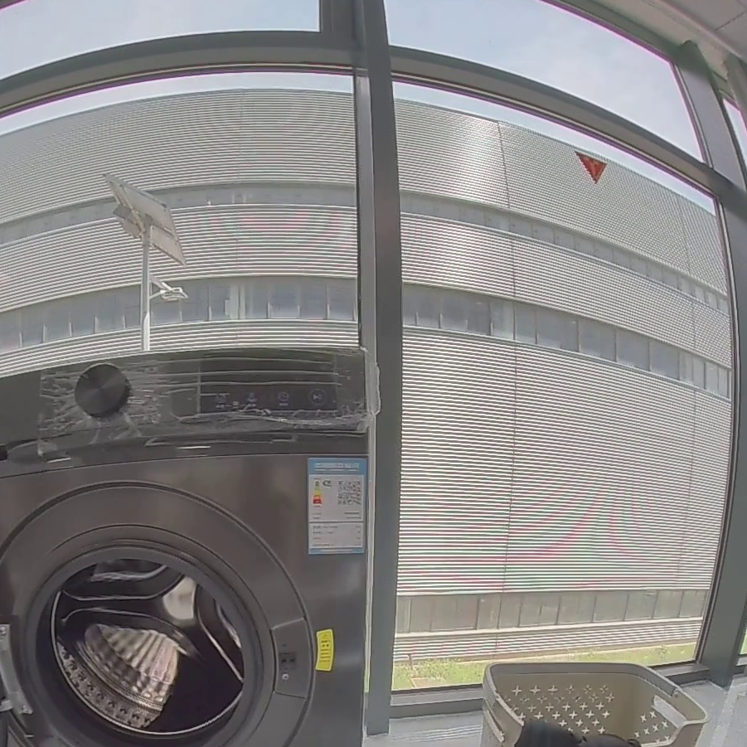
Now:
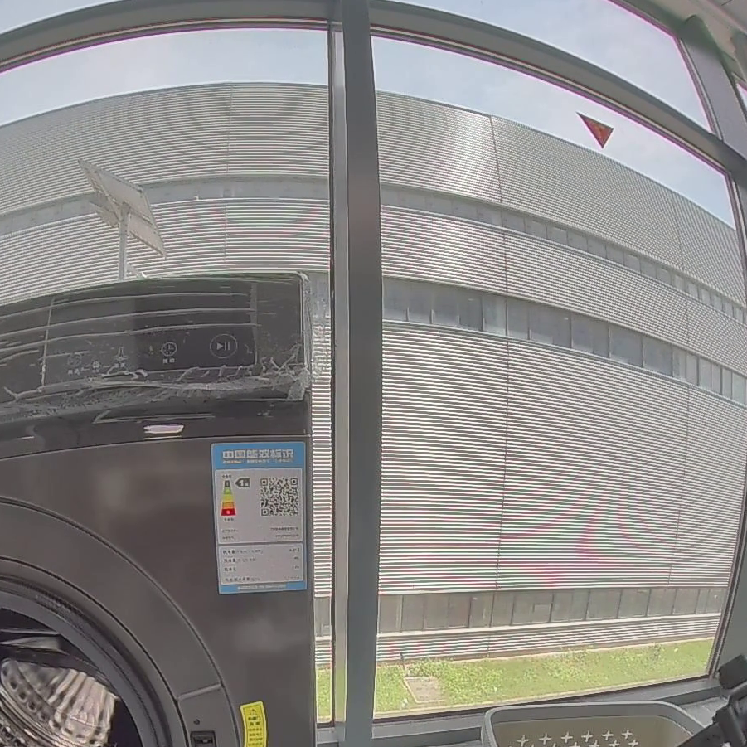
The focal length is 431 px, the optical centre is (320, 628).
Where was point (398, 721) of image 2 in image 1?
[413, 693]
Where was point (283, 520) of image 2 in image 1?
[352, 508]
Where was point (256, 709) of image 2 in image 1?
[327, 635]
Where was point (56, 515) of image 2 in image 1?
[201, 499]
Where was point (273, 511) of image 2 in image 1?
[345, 502]
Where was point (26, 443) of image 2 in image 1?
[183, 450]
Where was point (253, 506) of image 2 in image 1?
[332, 498]
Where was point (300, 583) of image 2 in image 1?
[361, 548]
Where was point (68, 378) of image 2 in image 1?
[216, 410]
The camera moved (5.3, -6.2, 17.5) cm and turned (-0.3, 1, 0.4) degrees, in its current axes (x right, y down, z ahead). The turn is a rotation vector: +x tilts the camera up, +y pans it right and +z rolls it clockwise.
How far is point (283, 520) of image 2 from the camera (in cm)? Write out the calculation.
Match in image 1: (352, 508)
Lens distortion: small
Without the rotation = (352, 508) rotated by (0.3, -1, -0.4) degrees = (344, 506)
Disparity in x = 344 − 283 = 61 px
Pixels from centre = 344 − 320 = 24 px
Depth = (focal length × move right − pixels from centre × move ahead) ÷ disparity = (431 × 5.3 − 24 × 17.5) ÷ 61 = (2284.3 − 420) ÷ 61 = 1864.3 ÷ 61 = 30.6 cm
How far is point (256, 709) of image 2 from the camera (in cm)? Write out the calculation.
Match in image 1: (327, 635)
Lens distortion: small
Without the rotation = (327, 635) rotated by (0.3, -1, -0.4) degrees = (320, 633)
Disparity in y = 633 − 709 = -76 px
Pixels from centre = 633 − 628 = 5 px
Depth = (focal length × move down − pixels from centre × move ahead) ÷ disparity = (431 × (-6.2) − 5 × 17.5) ÷ (-76) = (-2672.2 − 87.5) ÷ (-76) = -2759.7 ÷ (-76) = 36.3 cm
